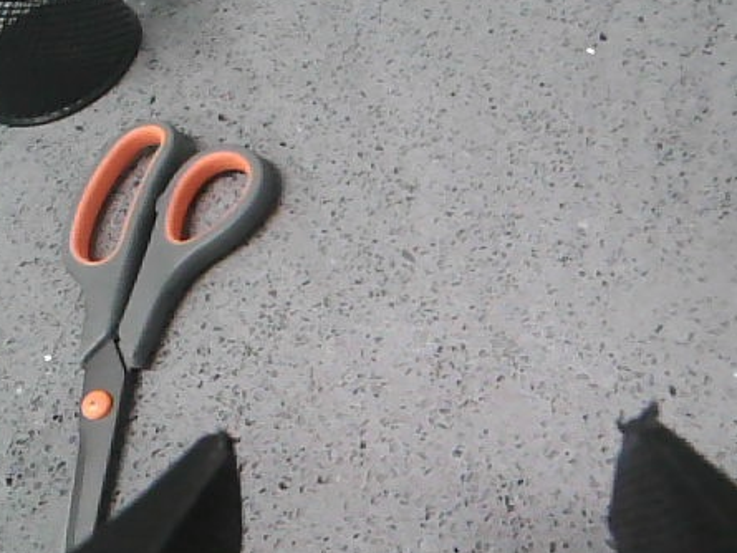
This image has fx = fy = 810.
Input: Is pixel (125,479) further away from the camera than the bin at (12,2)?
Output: no
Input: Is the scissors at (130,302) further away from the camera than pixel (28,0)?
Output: no
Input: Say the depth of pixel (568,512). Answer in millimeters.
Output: Close to 229 millimeters.
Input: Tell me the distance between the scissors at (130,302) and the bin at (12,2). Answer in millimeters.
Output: Estimated: 141 millimeters.
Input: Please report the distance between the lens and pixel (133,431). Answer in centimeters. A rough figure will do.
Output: It's about 28 centimeters away.
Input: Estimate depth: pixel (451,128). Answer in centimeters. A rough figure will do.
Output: The camera is 32 centimeters from pixel (451,128).
